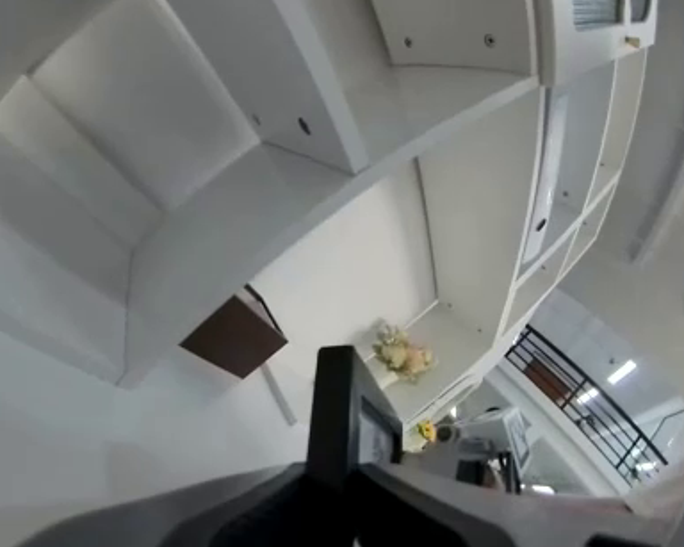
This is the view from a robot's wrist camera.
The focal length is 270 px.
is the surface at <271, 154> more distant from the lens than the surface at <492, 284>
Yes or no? no
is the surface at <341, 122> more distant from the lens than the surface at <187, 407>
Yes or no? no
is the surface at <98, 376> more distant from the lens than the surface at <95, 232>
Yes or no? no
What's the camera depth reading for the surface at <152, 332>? It's about 18.3 cm away.
